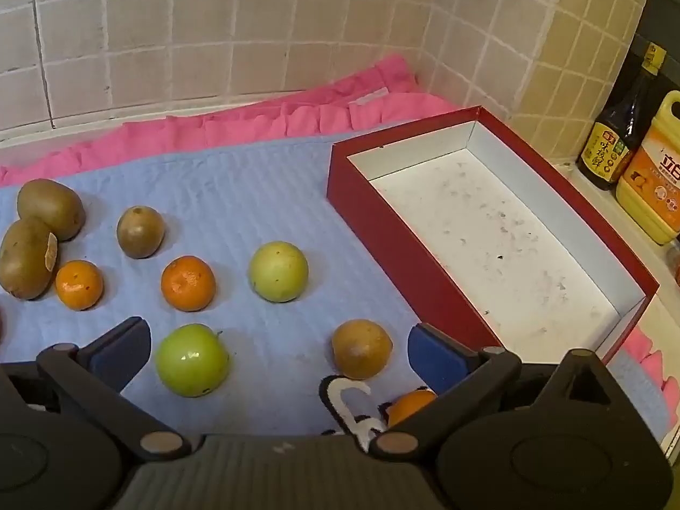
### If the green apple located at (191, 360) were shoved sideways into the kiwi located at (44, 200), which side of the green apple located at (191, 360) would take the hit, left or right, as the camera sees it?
left

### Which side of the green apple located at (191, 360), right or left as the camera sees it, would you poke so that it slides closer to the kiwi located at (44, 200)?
right

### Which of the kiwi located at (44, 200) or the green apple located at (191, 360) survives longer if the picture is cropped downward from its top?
the green apple

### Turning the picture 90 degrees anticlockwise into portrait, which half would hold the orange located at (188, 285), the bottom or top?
bottom

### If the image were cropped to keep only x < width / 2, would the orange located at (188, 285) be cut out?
no

